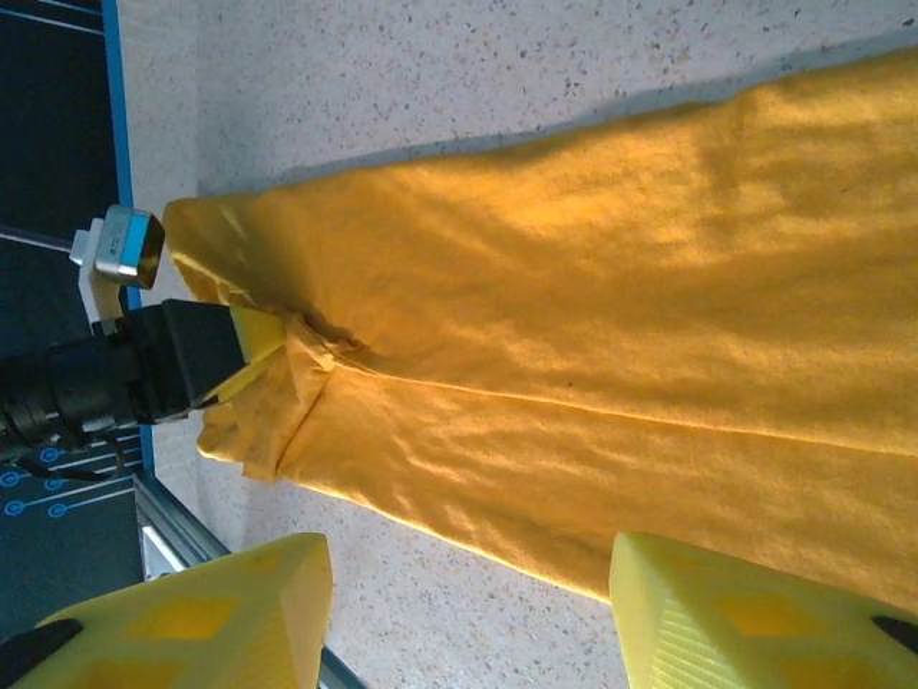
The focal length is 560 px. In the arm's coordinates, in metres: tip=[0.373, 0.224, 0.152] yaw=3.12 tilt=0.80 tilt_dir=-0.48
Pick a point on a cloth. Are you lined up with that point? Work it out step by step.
Cloth: pixel (636, 323)
Spot straight below the gripper: (738, 407)
Gap right in the picture ≈ -0.038 m
Gap up in the picture ≈ 0.026 m
Picture right, in the arm's axes = (cos(yaw), sin(yaw)) = (cos(3.12), sin(3.12)) = (-1.000, 0.022)
Picture up, in the arm's axes = (-sin(yaw), cos(yaw)) = (-0.022, -1.000)
Move = gap right * picture right + gap up * picture up = -0.038 * (-1.000, 0.022) + 0.026 * (-0.022, -1.000) = (0.037, -0.027) m
New position = tip + move = (0.373, 0.224) + (0.037, -0.027) = (0.410, 0.197) m
Distance to move = sqrt(0.037^2 + (-0.027)^2) = 0.046 m
Lined up (within 0.02 m)? 0.046 >= 0.02, so no
